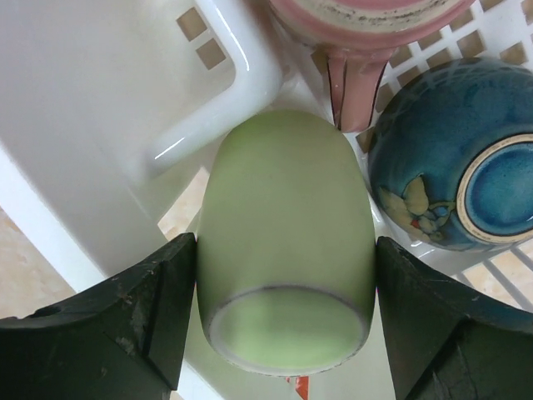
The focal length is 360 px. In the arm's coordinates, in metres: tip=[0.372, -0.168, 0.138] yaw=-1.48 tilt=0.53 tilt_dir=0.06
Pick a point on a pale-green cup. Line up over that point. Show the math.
Pale-green cup: pixel (287, 231)
Spot straight below the gripper: (285, 246)
Offset right in the picture ~ 0.001 m
Offset up in the picture ~ 0.017 m
Picture right, in the arm's axes = (cos(yaw), sin(yaw)) = (cos(-1.48), sin(-1.48)) = (0.091, -0.996)
Picture up, in the arm's axes = (-sin(yaw), cos(yaw)) = (0.996, 0.091)
Move = offset right * picture right + offset up * picture up = 0.001 * (0.091, -0.996) + 0.017 * (0.996, 0.091) = (0.017, 0.001) m
Target = tip + move = (0.372, -0.168) + (0.017, 0.001) = (0.389, -0.167) m
Distance to move = sqrt(0.017**2 + 0.001**2) = 0.017 m
Already lined up (within 0.02 m)? 0.017 < 0.02, so yes
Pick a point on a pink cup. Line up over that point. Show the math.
Pink cup: pixel (358, 28)
Spot straight below the gripper: (285, 246)
Offset right in the picture ~ 0.021 m
Offset up in the picture ~ 0.080 m
Picture right, in the arm's axes = (cos(yaw), sin(yaw)) = (cos(-1.48), sin(-1.48)) = (0.091, -0.996)
Picture up, in the arm's axes = (-sin(yaw), cos(yaw)) = (0.996, 0.091)
Move = offset right * picture right + offset up * picture up = 0.021 * (0.091, -0.996) + 0.080 * (0.996, 0.091) = (0.082, -0.014) m
Target = tip + move = (0.372, -0.168) + (0.082, -0.014) = (0.454, -0.182) m
Distance to move = sqrt(0.082**2 + (-0.014)**2) = 0.083 m
Already lined up (within 0.02 m)? 0.083 >= 0.02, so no
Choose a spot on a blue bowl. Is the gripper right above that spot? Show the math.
Blue bowl: pixel (476, 152)
Spot straight below the gripper: (285, 246)
Offset right in the picture ~ 0.096 m
Offset up in the picture ~ 0.030 m
Picture right, in the arm's axes = (cos(yaw), sin(yaw)) = (cos(-1.48), sin(-1.48)) = (0.091, -0.996)
Picture up, in the arm's axes = (-sin(yaw), cos(yaw)) = (0.996, 0.091)
Move = offset right * picture right + offset up * picture up = 0.096 * (0.091, -0.996) + 0.030 * (0.996, 0.091) = (0.039, -0.093) m
Target = tip + move = (0.372, -0.168) + (0.039, -0.093) = (0.411, -0.261) m
Distance to move = sqrt(0.039**2 + (-0.093)**2) = 0.101 m
Lined up (within 0.02 m)? 0.101 >= 0.02, so no
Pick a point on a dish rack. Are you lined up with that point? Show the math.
Dish rack: pixel (86, 143)
Spot straight below the gripper: (285, 246)
Offset right in the picture ~ -0.076 m
Offset up in the picture ~ 0.042 m
Picture right, in the arm's axes = (cos(yaw), sin(yaw)) = (cos(-1.48), sin(-1.48)) = (0.091, -0.996)
Picture up, in the arm's axes = (-sin(yaw), cos(yaw)) = (0.996, 0.091)
Move = offset right * picture right + offset up * picture up = -0.076 * (0.091, -0.996) + 0.042 * (0.996, 0.091) = (0.035, 0.080) m
Target = tip + move = (0.372, -0.168) + (0.035, 0.080) = (0.407, -0.088) m
Distance to move = sqrt(0.035**2 + 0.080**2) = 0.087 m
Lined up (within 0.02 m)? 0.087 >= 0.02, so no
